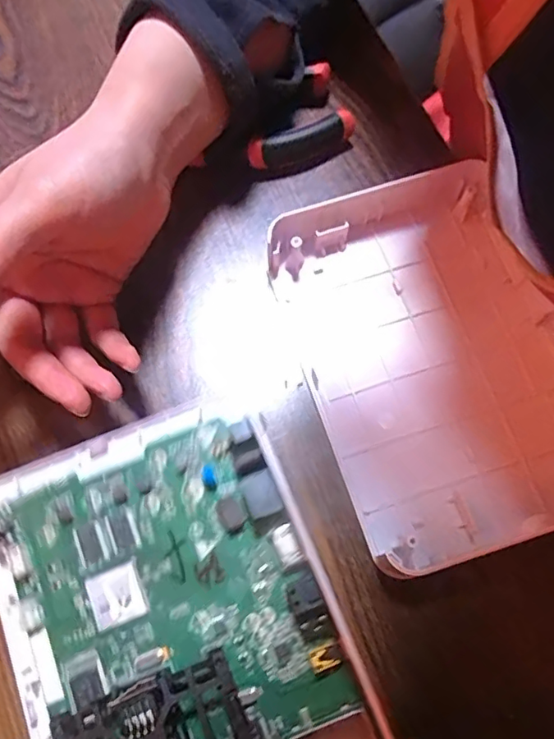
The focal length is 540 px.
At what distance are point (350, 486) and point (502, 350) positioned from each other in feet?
0.34

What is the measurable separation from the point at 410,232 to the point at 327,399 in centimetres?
10.4

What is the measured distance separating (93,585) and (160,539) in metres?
0.03

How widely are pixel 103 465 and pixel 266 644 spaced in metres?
0.10

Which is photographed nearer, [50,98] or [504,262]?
[504,262]

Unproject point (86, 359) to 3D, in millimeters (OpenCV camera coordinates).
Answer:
(-84, -3, 240)

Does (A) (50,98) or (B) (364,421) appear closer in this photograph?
(B) (364,421)

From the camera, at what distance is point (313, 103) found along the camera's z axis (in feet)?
1.10

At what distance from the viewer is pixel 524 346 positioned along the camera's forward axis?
0.28 m

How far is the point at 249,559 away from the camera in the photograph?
0.19 meters

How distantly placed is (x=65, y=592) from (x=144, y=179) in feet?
0.56

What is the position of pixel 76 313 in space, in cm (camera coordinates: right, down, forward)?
(-9.3, -2.4, 25.6)

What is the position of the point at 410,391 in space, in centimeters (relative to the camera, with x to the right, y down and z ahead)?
(6.6, 1.2, 26.7)

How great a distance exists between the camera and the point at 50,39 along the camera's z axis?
34.9 centimetres

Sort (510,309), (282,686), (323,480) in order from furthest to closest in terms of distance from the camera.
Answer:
1. (510,309)
2. (323,480)
3. (282,686)

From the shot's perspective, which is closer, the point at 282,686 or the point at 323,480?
the point at 282,686

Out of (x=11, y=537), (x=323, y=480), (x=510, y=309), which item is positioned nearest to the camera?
(x=11, y=537)

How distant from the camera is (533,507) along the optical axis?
240 mm

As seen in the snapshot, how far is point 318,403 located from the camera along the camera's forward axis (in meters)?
0.26

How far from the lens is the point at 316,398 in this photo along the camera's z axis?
0.27 metres

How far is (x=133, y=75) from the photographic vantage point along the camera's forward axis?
24.5 centimetres

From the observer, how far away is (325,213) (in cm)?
28.5

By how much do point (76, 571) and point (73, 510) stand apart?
2.4 cm
